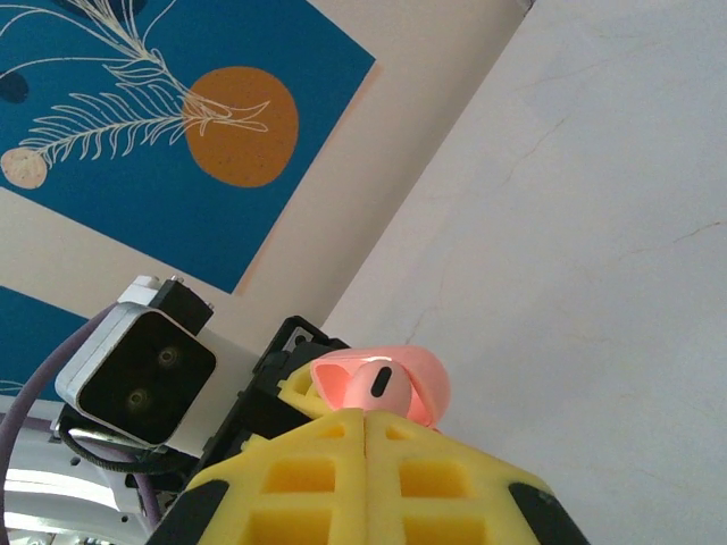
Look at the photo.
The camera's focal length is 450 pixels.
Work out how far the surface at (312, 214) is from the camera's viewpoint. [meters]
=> About 0.688 meters.
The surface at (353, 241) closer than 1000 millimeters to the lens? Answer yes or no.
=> yes
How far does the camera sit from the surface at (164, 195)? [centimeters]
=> I'd estimate 61.1 centimeters.
